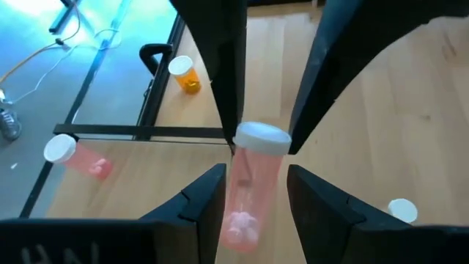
Query: If the pink bottle at pixel <64, 151> and the round white cap at pixel <401, 207> traded places in a tray, with the pink bottle at pixel <64, 151> moving to where the round white cap at pixel <401, 207> is, which way in the image would the pink bottle at pixel <64, 151> move, right or left?
Result: right
Query: After the wrist spins the camera half a turn around its viewing axis, where would the pink bottle at pixel <64, 151> be relative to the round white cap at pixel <401, 207>: left or right?
Result: right
